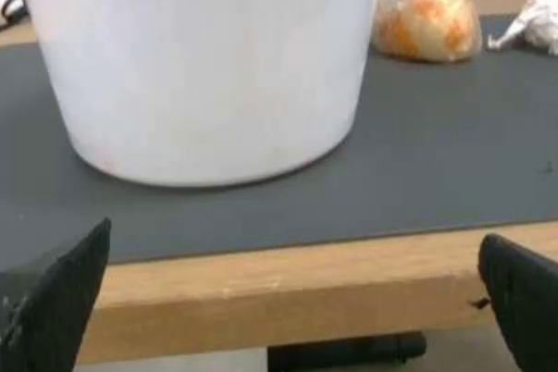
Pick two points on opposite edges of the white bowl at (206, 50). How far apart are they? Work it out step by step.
Real span ≈ 17.5 cm
Opposite edges: (43, 55), (366, 47)
Span in the image = √((366 - 43)² + (55 - 47)²) = 323 px
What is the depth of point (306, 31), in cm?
21.5
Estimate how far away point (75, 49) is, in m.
0.218
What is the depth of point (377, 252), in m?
0.199
